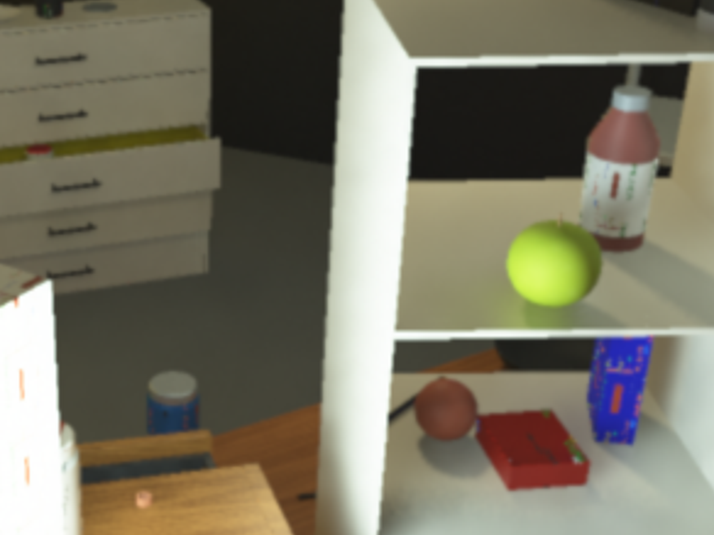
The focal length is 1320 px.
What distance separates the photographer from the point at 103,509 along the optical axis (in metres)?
1.146

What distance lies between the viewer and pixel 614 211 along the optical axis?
121.4 cm

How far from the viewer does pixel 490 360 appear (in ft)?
6.453

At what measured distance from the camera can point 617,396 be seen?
4.392ft

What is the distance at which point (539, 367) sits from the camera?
194.9 cm

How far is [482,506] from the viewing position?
124.8 centimetres

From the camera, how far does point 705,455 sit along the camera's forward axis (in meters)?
1.322

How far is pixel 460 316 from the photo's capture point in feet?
3.616

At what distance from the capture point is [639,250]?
123.8 centimetres
